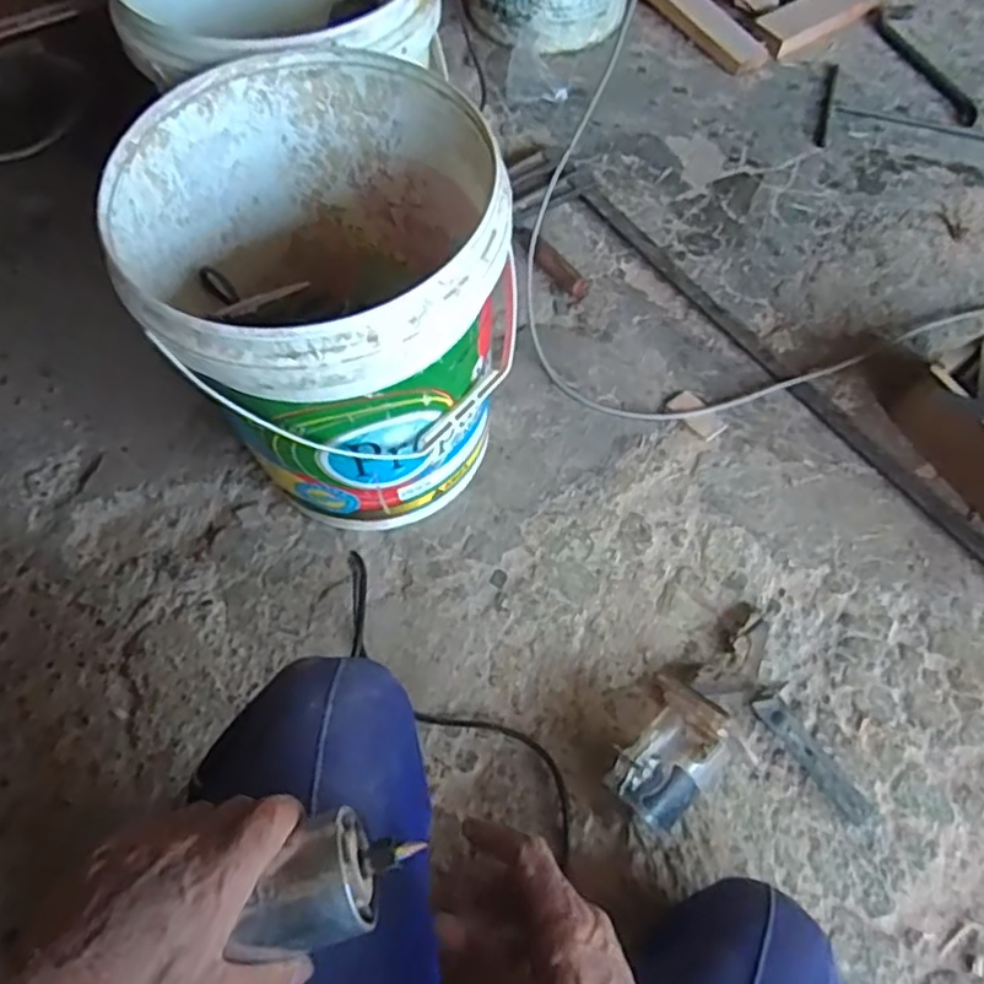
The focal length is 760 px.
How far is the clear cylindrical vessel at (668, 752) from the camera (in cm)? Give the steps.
Edge pixels: (706, 697), (640, 821)
True span ~ 12.8 cm
Span in the image = sqrt((706 - 640)**2 + (821 - 697)**2) = 140 px
Depth = focal length * true span / span in the image = 760 * 12.8 / 140 = 69.5 cm
